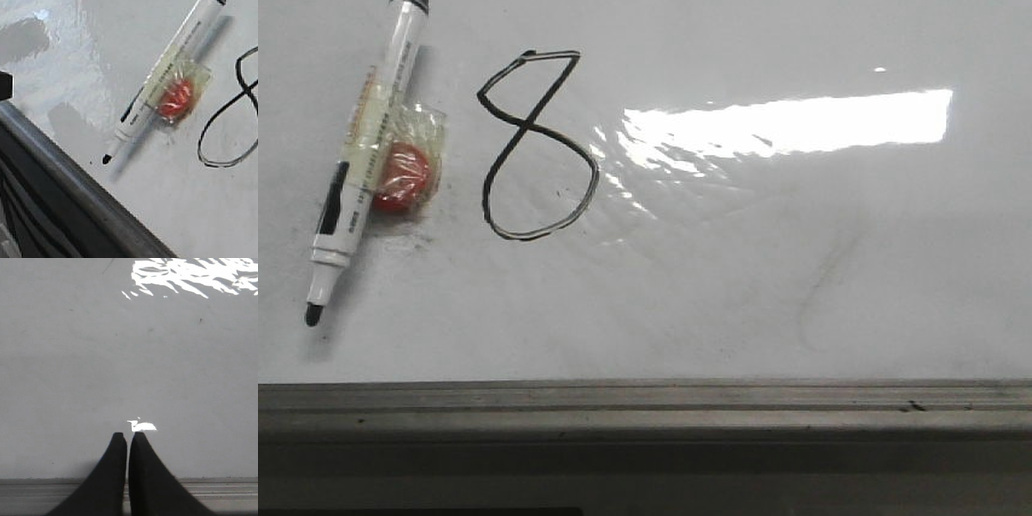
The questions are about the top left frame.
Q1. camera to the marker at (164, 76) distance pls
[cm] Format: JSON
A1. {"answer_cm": 36}

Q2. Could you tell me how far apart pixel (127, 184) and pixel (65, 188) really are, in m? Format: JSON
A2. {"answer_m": 0.07}

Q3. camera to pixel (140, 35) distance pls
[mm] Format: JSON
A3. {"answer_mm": 441}

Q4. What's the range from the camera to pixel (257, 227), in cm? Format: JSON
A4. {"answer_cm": 29}

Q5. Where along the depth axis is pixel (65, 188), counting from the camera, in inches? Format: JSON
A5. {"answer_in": 17}

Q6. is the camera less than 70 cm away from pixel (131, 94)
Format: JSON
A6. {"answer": true}

